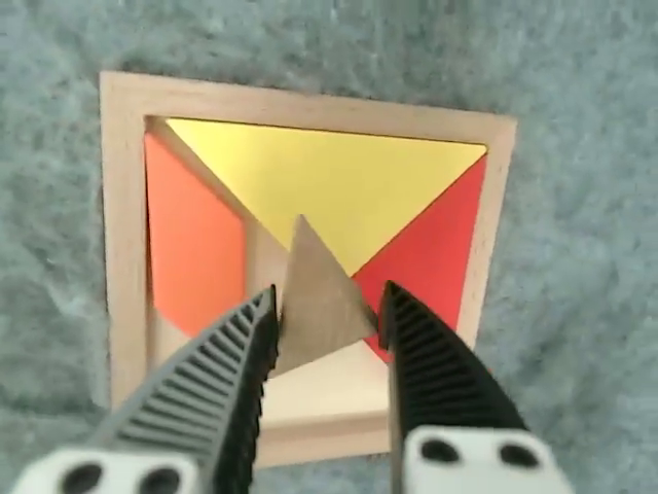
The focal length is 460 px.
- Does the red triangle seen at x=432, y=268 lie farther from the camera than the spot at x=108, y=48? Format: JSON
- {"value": true}
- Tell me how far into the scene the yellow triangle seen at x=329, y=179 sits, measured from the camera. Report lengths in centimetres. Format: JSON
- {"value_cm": 13.5}
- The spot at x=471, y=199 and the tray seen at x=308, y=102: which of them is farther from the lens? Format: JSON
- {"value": "spot at x=471, y=199"}
